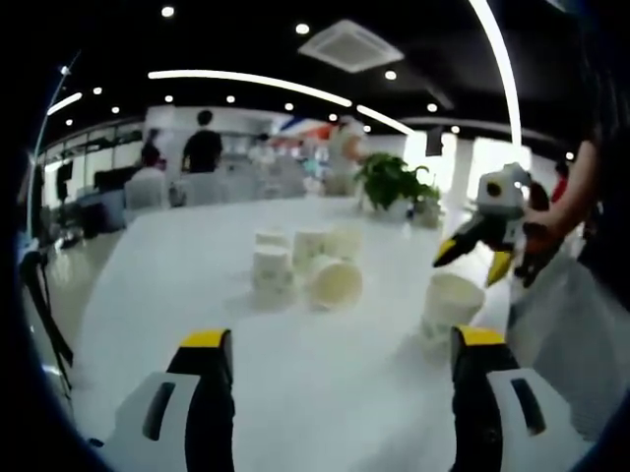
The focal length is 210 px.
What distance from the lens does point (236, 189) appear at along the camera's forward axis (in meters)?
1.093

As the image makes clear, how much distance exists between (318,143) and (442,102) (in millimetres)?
3459

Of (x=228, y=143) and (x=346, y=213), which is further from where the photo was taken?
(x=228, y=143)

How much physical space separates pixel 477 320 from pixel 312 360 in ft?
0.941

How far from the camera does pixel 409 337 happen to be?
0.256 m

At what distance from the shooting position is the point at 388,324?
0.282 m

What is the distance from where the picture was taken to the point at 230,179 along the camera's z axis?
41.52 inches

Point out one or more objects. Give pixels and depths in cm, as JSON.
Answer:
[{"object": "white table", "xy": [177, 266], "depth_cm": 34.9}]

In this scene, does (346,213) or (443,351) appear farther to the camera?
(346,213)

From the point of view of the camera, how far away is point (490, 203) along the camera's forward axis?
245 mm

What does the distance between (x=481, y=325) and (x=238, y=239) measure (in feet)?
1.973

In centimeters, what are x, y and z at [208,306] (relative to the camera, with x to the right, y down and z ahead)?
(-19.4, 9.9, 26.5)

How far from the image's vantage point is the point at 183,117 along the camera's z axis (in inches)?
123.44

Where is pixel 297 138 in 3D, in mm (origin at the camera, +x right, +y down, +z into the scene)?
(-1002, -2736, 5012)

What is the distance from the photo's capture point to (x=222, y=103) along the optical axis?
358.6cm

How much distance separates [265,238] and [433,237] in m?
0.658

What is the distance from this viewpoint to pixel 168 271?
0.323 metres

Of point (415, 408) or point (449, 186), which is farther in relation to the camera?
point (449, 186)
